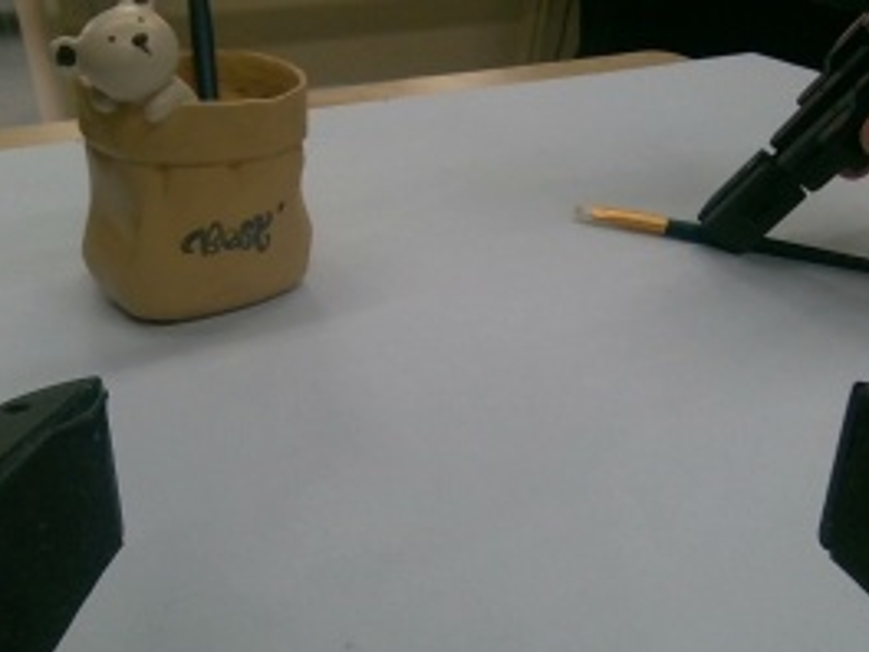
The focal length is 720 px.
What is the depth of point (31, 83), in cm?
263.6
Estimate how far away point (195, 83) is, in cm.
26.3
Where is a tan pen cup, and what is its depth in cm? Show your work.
Position in the image: (199, 225)
Endpoints: (191, 104), (200, 315)
Size in the image = √((200 - 191)² + (315 - 104)²) = 211 px
Physical size ≈ 7.1 cm
Depth = focal length · physical size / size in the image = 720 · 7.1 / 211 = 24.2 cm
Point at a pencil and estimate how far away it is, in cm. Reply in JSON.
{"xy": [633, 222], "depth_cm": 34.6}
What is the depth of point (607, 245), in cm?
33.3
